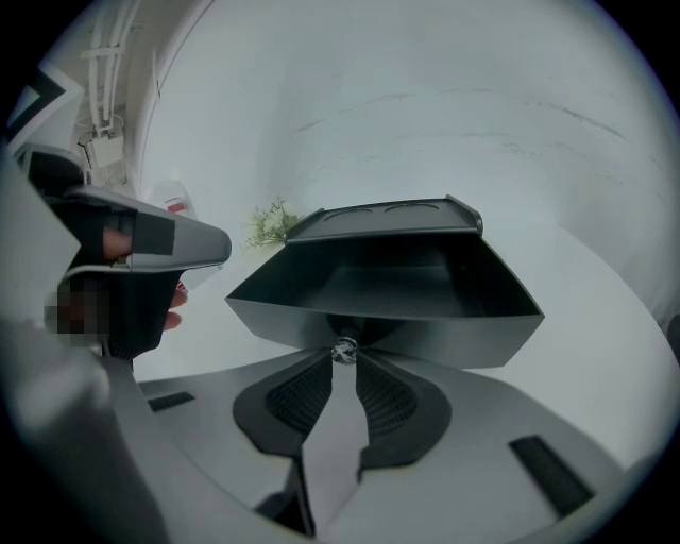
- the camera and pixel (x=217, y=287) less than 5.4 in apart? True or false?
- false
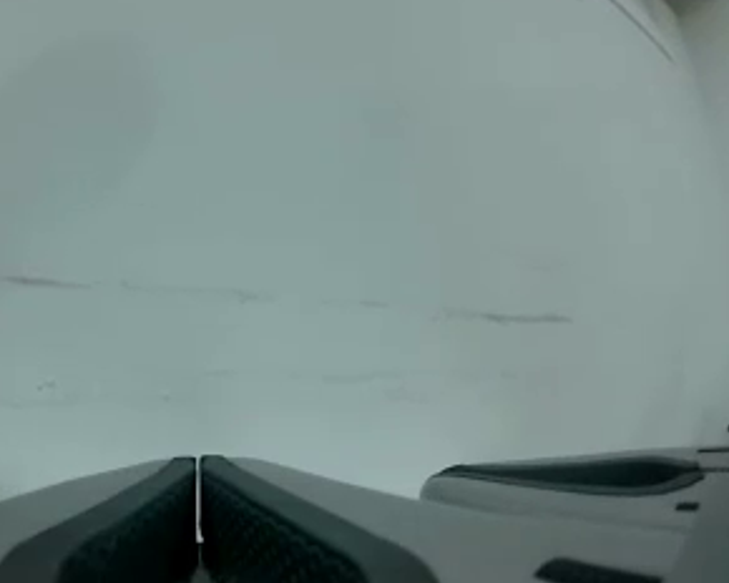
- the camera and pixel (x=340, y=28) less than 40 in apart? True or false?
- true
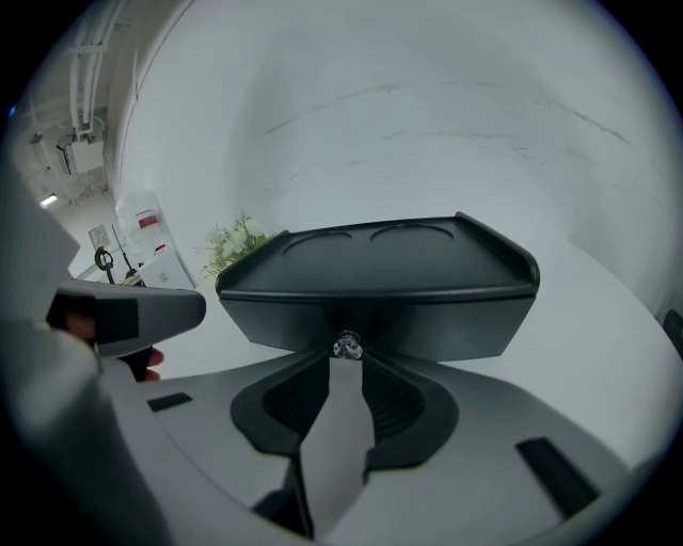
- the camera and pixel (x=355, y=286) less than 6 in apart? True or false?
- true
